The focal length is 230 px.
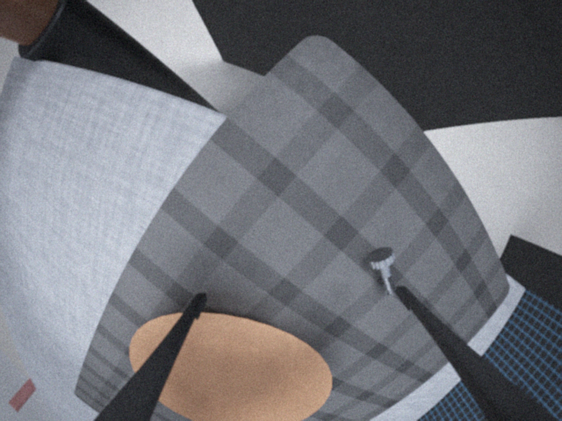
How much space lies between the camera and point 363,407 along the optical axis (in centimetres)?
20.3

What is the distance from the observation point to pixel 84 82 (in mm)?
124

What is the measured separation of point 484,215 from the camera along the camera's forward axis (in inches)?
40.07

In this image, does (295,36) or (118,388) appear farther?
(295,36)

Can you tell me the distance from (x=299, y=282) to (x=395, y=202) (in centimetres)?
8.9

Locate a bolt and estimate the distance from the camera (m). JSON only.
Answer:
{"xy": [381, 261], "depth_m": 0.140}

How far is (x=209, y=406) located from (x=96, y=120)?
29.6cm

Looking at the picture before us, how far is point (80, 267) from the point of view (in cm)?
15.6

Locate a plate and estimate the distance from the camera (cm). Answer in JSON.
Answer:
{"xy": [237, 370], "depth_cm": 17.5}

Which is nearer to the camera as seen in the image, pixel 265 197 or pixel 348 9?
pixel 265 197

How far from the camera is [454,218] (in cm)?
15.6

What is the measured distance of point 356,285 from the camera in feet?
0.536

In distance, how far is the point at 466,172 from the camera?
3.160 feet

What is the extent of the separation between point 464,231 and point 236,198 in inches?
7.49

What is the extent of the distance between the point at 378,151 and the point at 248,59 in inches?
31.52

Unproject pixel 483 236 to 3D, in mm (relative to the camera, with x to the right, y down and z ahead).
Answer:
(190, 24, 161)

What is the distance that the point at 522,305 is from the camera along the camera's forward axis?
10.25 inches

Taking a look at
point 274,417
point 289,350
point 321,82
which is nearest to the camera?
point 321,82

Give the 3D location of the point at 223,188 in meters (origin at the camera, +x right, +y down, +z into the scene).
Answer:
(-0.037, -0.014, 0.146)
